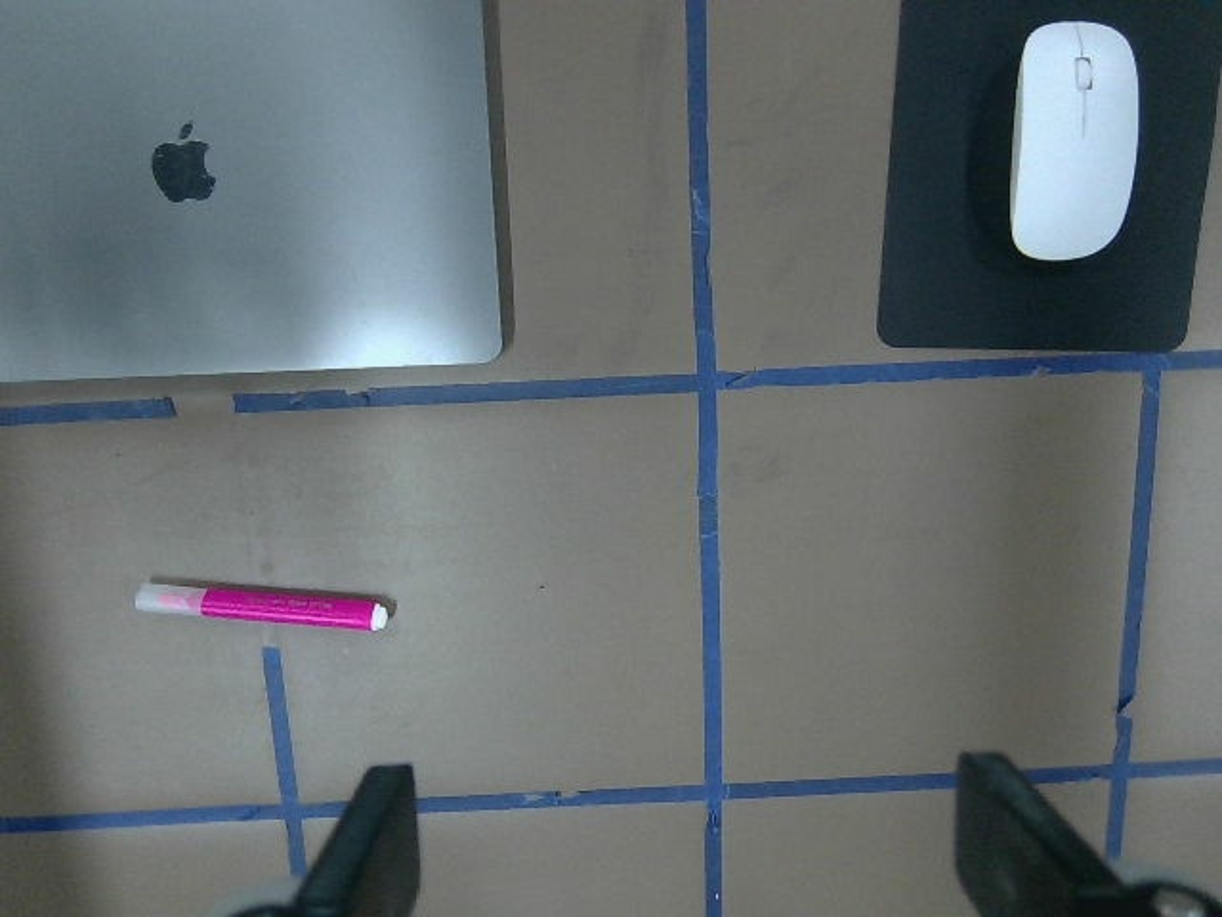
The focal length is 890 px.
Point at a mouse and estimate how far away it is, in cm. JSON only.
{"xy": [1075, 96], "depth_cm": 42.1}
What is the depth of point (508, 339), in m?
0.465
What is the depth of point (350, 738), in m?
0.510
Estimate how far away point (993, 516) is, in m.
0.488
